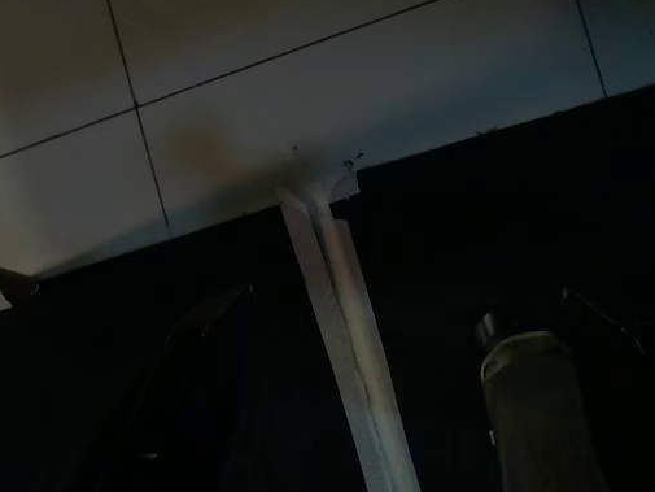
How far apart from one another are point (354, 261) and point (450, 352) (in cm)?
15.5

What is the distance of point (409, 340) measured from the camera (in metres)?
0.62

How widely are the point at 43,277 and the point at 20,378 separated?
14.1cm

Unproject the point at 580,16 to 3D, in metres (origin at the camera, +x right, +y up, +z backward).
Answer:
(0.287, 0.261, -0.572)

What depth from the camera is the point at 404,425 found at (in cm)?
62.1

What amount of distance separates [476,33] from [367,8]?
0.443 ft

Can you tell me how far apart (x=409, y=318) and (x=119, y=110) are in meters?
0.46

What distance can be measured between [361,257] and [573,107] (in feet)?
0.98

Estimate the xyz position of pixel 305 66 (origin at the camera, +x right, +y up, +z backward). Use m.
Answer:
(-0.026, 0.220, -0.650)

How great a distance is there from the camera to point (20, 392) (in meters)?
0.74

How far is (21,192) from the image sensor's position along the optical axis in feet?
2.43

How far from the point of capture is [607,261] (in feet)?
1.84

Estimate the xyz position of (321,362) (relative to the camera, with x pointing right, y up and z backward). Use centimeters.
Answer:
(-0.7, -14.3, -64.3)

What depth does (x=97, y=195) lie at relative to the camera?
0.71 metres

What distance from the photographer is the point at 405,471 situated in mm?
623

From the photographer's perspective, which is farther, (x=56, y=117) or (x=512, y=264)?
(x=56, y=117)

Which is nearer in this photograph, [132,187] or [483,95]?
[483,95]

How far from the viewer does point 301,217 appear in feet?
2.12

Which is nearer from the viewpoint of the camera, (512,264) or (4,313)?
(512,264)

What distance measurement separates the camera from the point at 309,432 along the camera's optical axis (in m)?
0.65
